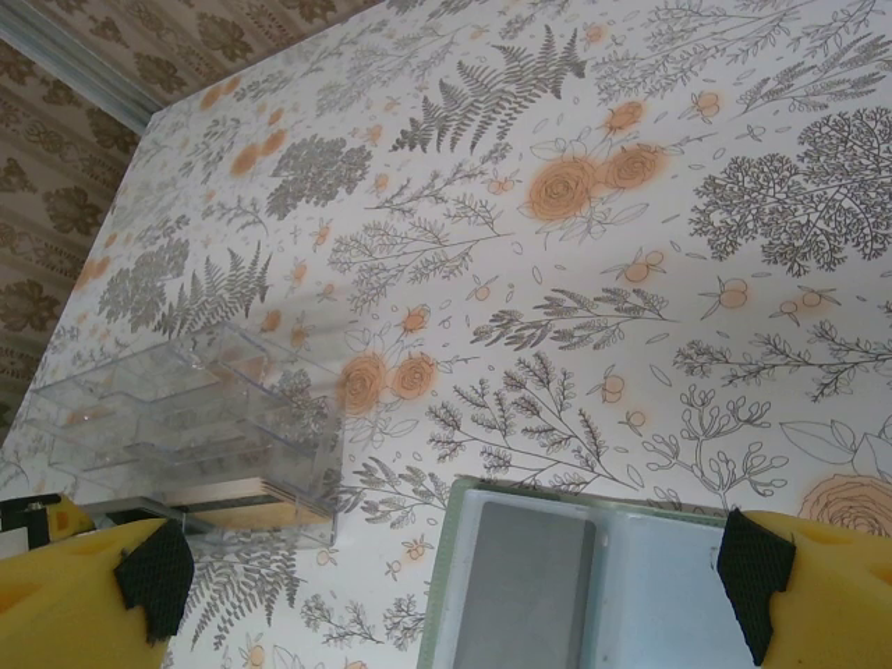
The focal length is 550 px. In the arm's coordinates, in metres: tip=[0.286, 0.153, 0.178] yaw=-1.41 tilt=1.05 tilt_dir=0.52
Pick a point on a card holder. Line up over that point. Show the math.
Card holder: at (655, 586)
Going straight down, the gripper lands at: (663, 589)
Offset right in the image ≈ -0.003 m
Offset up in the image ≈ 0.001 m
Image right, in the arm's axes = (cos(yaw), sin(yaw)) = (cos(-1.41), sin(-1.41)) = (0.160, -0.987)
Image up, in the arm's axes = (-sin(yaw), cos(yaw)) = (0.987, 0.160)
Move = offset right × image right + offset up × image up = -0.003 × (0.160, -0.987) + 0.001 × (0.987, 0.160) = (0.001, 0.003) m
New position = tip + move = (0.286, 0.153) + (0.001, 0.003) = (0.287, 0.156) m
Distance to move = √(0.001² + 0.003²) = 0.003 m
Already lined up (within 0.02 m)? 0.003 < 0.02, so yes
